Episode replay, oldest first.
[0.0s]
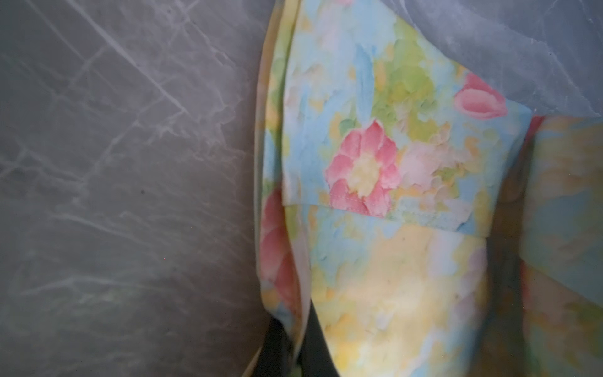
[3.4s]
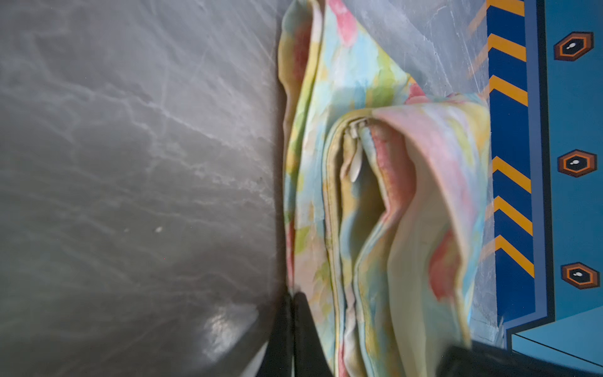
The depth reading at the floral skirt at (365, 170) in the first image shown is 103 mm.
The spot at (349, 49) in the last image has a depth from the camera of 98 mm.
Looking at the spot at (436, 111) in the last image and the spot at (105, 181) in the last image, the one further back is the spot at (436, 111) in the last image.
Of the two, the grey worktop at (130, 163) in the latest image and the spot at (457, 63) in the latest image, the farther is the spot at (457, 63) in the latest image.
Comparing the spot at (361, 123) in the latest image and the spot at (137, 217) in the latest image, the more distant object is the spot at (361, 123) in the latest image.
